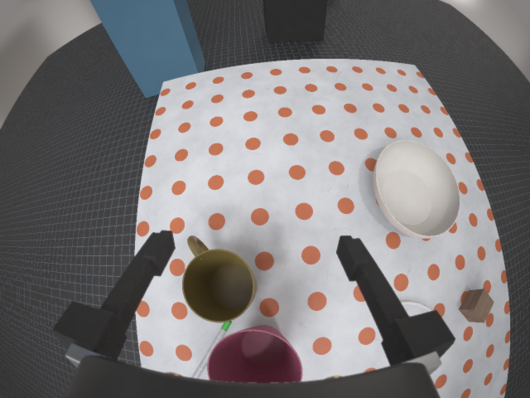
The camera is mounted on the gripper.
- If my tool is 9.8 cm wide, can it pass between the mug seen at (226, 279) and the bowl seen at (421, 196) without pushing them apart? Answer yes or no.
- Yes.
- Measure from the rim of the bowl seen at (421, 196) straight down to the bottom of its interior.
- 4.1 cm.
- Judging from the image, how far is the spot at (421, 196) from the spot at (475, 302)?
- 18.3 cm.
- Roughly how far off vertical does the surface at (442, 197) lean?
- 45°.
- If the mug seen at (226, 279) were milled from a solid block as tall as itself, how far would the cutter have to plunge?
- 7.4 cm.
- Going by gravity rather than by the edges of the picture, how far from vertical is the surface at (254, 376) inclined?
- 8°.
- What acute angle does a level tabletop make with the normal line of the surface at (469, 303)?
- 0°.
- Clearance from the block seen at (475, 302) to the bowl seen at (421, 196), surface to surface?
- 11.4 cm.
